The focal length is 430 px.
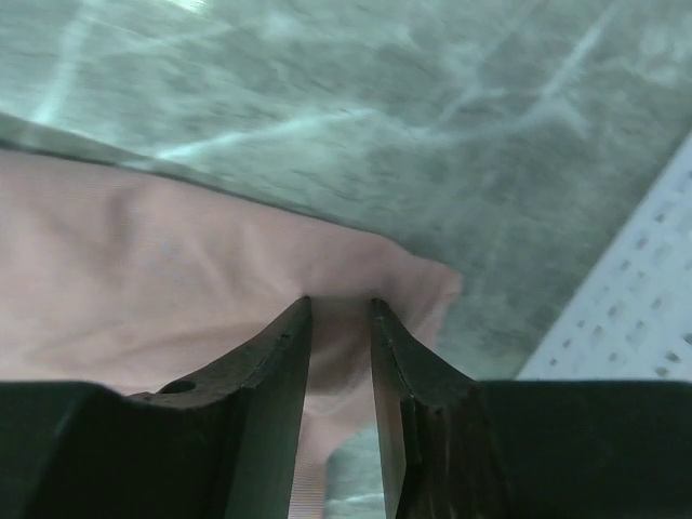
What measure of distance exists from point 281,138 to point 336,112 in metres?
0.019

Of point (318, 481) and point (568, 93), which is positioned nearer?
point (568, 93)

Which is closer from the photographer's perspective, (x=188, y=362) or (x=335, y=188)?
(x=335, y=188)

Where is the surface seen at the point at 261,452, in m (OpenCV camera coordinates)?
(-0.016, 0.034, 0.074)

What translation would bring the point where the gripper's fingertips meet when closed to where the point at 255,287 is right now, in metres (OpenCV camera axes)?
(-0.030, -0.008, 0.002)

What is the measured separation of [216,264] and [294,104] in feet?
0.195

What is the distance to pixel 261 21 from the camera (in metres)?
0.116

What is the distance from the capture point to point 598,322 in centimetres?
15.0

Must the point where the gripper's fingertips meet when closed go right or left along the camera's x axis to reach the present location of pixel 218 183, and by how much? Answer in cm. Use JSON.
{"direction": "left", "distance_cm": 3.8}

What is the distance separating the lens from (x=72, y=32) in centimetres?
11.3

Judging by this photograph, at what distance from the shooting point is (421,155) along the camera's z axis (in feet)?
0.452

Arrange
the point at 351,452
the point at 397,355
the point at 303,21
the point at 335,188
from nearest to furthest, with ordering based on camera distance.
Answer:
the point at 397,355, the point at 303,21, the point at 335,188, the point at 351,452

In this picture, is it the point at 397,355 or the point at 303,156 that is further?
the point at 303,156

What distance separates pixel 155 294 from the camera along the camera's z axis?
0.149m

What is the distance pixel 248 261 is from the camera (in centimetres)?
14.6

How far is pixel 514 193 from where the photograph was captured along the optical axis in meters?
0.147

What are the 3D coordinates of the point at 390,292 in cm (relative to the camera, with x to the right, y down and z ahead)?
(1.3, 1.3, 15.7)

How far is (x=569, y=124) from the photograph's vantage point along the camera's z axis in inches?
5.45

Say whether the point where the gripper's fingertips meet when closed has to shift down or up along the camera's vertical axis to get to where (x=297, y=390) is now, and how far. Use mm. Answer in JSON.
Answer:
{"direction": "down", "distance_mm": 18}

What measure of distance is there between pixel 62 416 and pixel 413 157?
0.122 meters

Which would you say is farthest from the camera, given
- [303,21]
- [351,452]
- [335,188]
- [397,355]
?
[351,452]

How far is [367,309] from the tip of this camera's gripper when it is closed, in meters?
0.014

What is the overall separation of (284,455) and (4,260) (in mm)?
116

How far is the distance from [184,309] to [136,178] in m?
0.049

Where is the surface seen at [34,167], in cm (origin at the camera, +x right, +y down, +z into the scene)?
(-9.7, -2.7, 12.7)

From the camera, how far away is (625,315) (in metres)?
0.148

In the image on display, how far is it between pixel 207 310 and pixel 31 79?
0.086 metres
